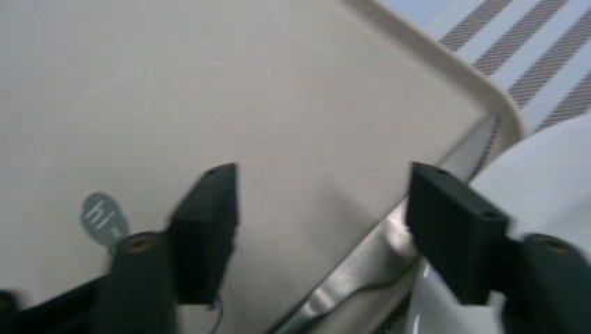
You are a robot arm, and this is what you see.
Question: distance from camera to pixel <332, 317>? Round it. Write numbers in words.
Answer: twelve centimetres

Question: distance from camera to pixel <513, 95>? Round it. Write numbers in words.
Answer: fifteen centimetres

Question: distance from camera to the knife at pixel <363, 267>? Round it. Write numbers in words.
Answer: thirteen centimetres

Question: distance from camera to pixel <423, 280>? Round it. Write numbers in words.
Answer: nine centimetres

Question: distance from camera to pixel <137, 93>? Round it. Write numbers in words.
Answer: sixteen centimetres

